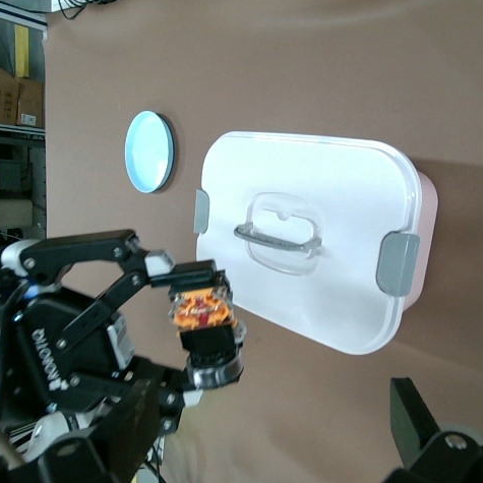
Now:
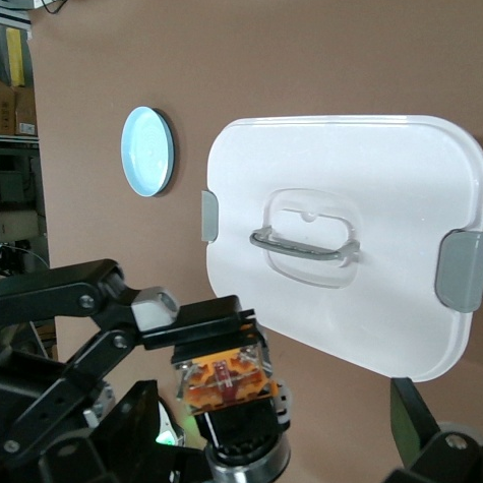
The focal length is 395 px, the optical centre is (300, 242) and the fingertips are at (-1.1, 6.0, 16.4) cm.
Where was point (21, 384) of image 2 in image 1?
[69, 305]
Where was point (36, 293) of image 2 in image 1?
[85, 245]
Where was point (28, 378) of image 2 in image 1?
[73, 302]
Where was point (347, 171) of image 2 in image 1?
[314, 180]
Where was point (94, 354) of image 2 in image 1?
[118, 287]
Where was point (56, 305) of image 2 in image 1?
[98, 253]
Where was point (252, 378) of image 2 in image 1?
[219, 310]
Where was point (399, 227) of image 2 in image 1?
[351, 227]
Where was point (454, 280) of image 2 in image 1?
[390, 271]
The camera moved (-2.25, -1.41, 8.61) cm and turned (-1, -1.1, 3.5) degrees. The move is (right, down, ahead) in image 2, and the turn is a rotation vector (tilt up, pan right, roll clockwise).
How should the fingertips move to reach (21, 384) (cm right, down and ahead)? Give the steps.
Same point in image 1: (69, 305)
Lens distortion: small
Without the rotation = (69, 305) rotated by (1, 1.1, -3.5) degrees = (84, 311)
Shift in y = 311 - 384 = -73 px
Pixels from centre = 311 - 242 = 69 px
Depth = (focal length · move down - pixels from centre · move ahead) / shift = (395 · (-1.41) - 69 · 8.61) / (-73) = (-556.95 - 594.09) / (-73) = -1151.04 / (-73) = 15.8 cm
Right of the camera ≈ -11.3 cm
Down from the camera ≈ 5.8 cm
From the fingertips = (right, down, depth) - fingertips = (-11.3, 5.8, 15.8) - (-1.1, 6.0, 16.4) = (-10.2, -0.2, -0.6) cm
Would closing now pinch that exact spot? no
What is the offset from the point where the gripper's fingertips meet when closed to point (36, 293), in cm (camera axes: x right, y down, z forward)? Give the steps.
Same point in image 1: (85, 245)
Lens distortion: small
Without the rotation = (85, 245) rotated by (1, 1.1, -3.5) degrees = (95, 251)
Shift in x = 95 - 36 = 59 px
Pixels from centre = 95 - 300 = -205 px
Depth = (focal length · move right - pixels from centre · move ahead) / shift = (395 · (-2.25) - (-205) · 8.61) / 59 = (-888.75 - (-1765.05)) / 59 = 876.3 / 59 = 14.9 cm
Right of the camera = (x - centre x) · depth / focal length = (36 - 300) · 14.9 / 395 = -10.0 cm
Down from the camera = (y - centre y) · depth / focal length = (293 - 242) · 14.9 / 395 = 1.9 cm
From the fingertips = (right, down, depth) - fingertips = (-10.0, 1.9, 14.9) - (-1.1, 6.0, 16.4) = (-8.9, -4.1, -1.5) cm
Would closing now pinch that exact spot? no
